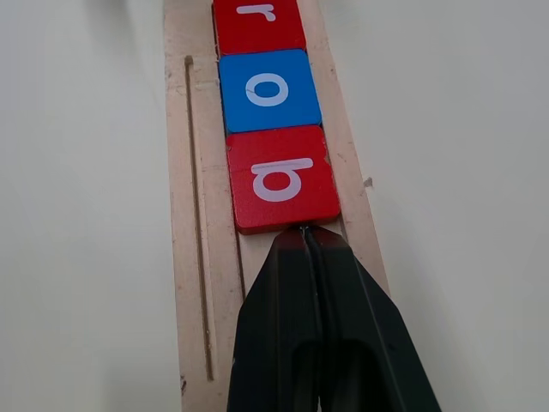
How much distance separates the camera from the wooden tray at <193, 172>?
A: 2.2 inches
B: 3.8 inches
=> B
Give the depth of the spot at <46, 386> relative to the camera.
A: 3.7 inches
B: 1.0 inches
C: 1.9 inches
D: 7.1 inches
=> A
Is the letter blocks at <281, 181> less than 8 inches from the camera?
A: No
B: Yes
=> B
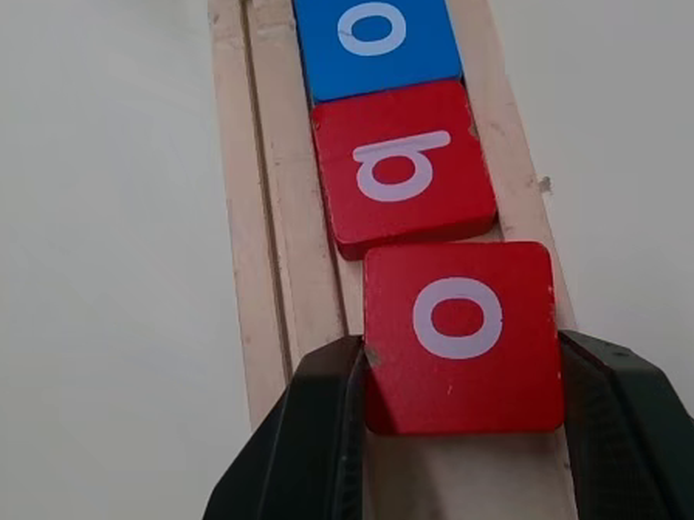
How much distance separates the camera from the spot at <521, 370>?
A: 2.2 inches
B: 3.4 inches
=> B
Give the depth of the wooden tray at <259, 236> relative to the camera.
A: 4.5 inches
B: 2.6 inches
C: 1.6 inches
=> A
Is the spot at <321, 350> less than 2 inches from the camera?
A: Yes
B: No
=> B
